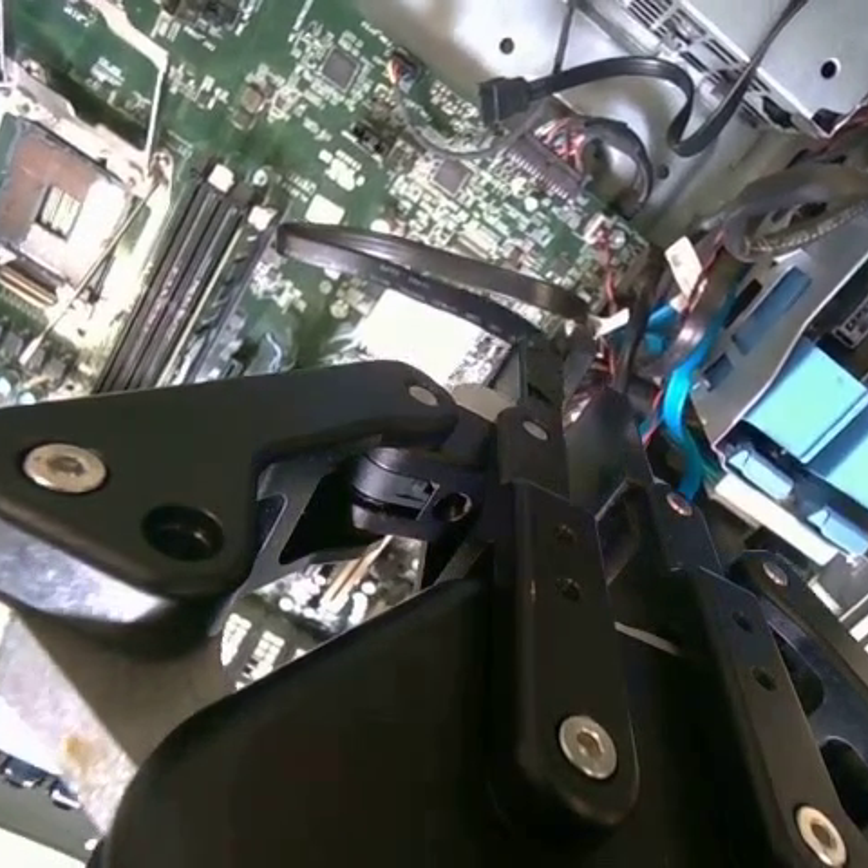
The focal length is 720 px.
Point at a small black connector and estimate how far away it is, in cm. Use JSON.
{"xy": [507, 98], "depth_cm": 26.1}
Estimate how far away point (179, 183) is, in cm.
30.1
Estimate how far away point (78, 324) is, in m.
0.329
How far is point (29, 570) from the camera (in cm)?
6.1
